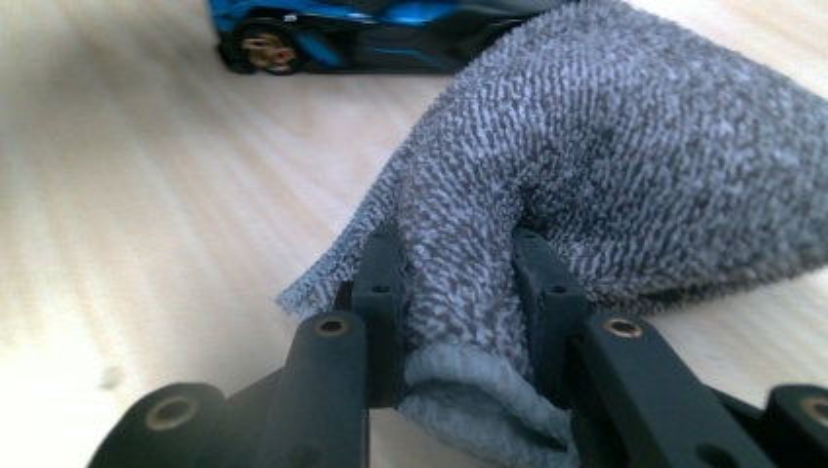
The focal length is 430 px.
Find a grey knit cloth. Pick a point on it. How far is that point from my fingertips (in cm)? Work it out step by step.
Where the fingertips would meet: at (446, 258), depth ≈ 11.2 cm
Grey knit cloth: at (614, 137), depth ≈ 8.5 cm
Forward = object depth − fingertip depth = 8.5 − 11.2 = -2.7 cm
Right of the fingertips ≈ 3.1 cm
Down from the fingertips ≈ -2.6 cm
Straight-line distance = √(forward² + right² + down²) = √((-2.7)² + 3.1² + (-2.6)²) = 4.9 cm
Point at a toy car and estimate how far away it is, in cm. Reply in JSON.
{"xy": [284, 36], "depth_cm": 14.9}
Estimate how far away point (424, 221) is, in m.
0.089
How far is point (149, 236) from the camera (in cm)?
13.6
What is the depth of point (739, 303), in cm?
11.8
